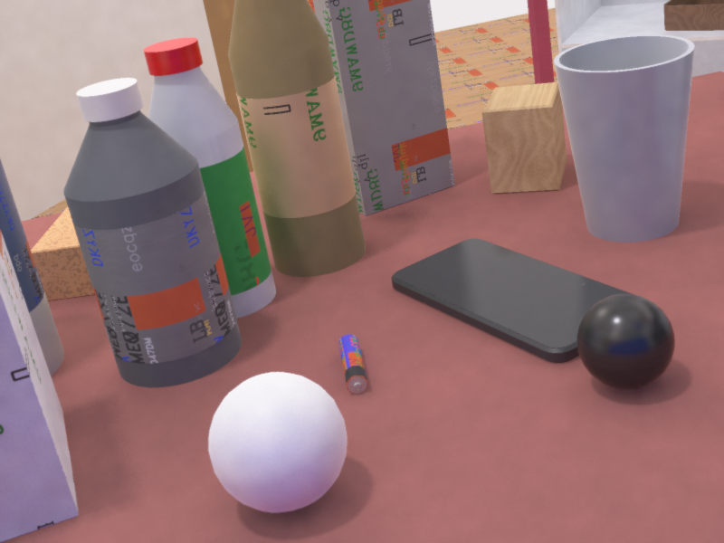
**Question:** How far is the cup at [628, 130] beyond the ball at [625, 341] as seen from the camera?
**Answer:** From the camera, the cup at [628, 130] is more distant than the ball at [625, 341] by 0.124 m.

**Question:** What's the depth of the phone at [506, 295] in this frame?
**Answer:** The phone at [506, 295] has a depth from the camera of 0.542 m.

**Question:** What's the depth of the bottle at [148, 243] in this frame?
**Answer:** The bottle at [148, 243] has a depth from the camera of 0.496 m.

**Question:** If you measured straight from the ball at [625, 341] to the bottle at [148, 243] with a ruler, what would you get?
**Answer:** From the ball at [625, 341] to the bottle at [148, 243] it is 0.232 m.

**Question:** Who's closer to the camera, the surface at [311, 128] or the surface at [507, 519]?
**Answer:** From the camera's viewpoint, the closer of the surface at [311, 128] and the surface at [507, 519] is the surface at [507, 519].

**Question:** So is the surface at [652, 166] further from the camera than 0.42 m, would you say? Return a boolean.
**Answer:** true

